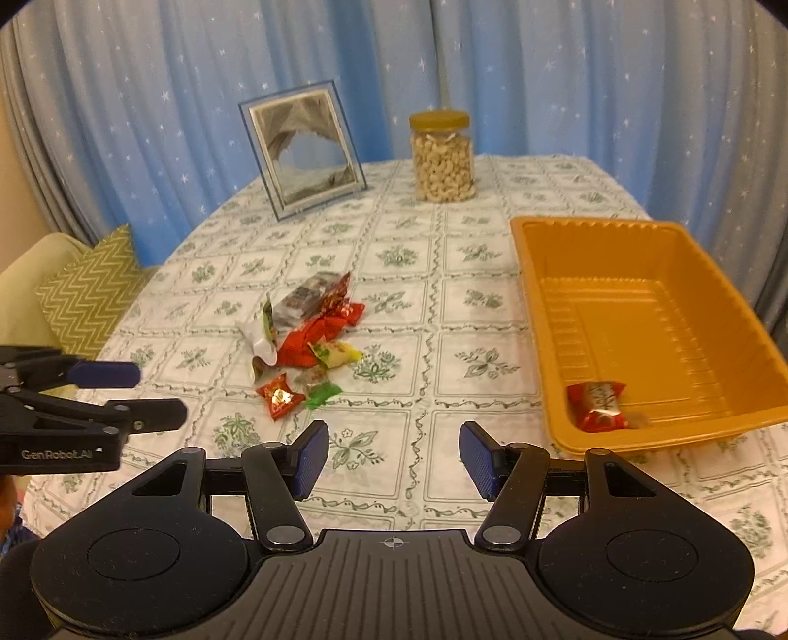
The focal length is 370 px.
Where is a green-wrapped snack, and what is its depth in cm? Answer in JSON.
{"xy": [326, 390], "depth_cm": 30.2}
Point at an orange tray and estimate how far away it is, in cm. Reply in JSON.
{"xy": [628, 301], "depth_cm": 33.2}
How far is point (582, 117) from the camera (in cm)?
63.9
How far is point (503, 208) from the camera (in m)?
0.504
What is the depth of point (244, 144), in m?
0.819
